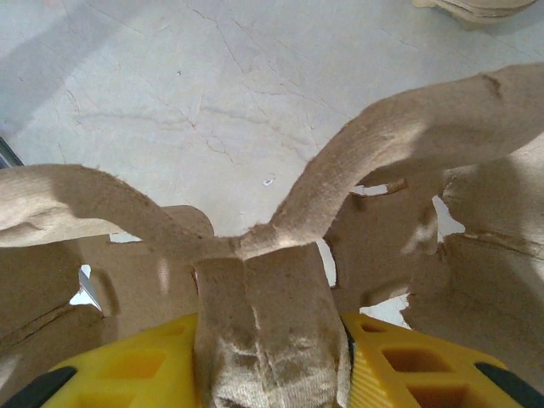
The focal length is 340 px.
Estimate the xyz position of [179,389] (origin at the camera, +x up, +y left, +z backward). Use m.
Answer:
(-0.035, 0.017, -0.062)

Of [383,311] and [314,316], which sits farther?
[383,311]

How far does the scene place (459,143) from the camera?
0.232ft

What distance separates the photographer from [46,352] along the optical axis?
9.8 centimetres

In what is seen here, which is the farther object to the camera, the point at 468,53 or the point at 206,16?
the point at 206,16

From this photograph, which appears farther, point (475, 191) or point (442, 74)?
point (442, 74)

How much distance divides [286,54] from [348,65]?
0.06 meters

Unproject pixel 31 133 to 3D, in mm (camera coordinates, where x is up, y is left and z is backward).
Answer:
(72, 240, -336)

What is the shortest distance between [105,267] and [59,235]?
33mm

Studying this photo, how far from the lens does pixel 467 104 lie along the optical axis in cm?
6.3

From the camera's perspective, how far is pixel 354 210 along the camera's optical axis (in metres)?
0.09

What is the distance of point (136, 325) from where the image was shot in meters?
0.11

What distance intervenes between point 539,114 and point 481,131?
0.038 ft

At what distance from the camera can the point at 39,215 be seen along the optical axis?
2.71 inches

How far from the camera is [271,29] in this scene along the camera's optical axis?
0.31 metres

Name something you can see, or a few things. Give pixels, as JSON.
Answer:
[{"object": "cup carrier", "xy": [280, 212]}]

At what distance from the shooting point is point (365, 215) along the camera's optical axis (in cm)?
9.5
